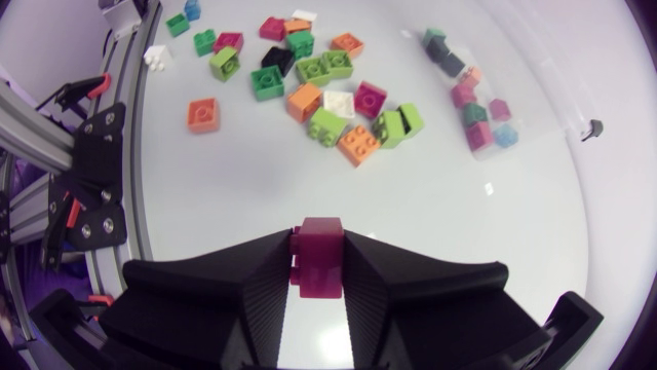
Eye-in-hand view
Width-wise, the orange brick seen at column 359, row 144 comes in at 3.5cm.
